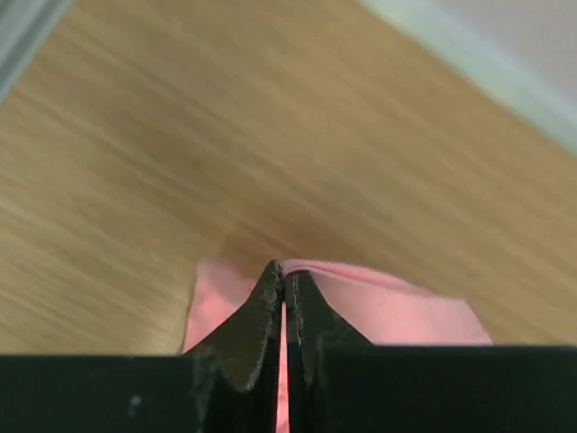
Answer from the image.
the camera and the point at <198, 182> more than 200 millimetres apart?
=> Yes
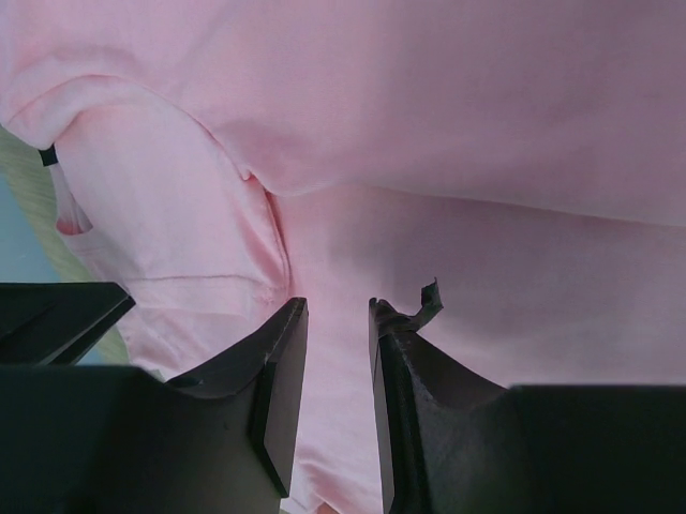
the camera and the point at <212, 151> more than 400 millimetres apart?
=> No
